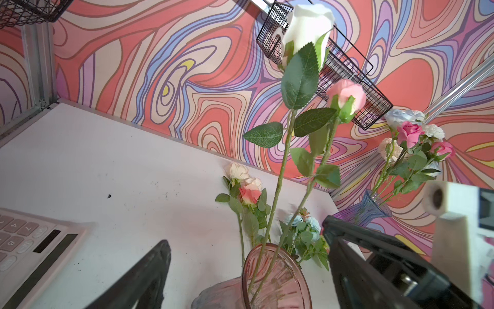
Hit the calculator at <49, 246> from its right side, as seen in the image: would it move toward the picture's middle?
no

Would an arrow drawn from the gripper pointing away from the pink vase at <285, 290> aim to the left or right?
left

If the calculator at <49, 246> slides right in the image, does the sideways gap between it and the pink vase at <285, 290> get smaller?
yes

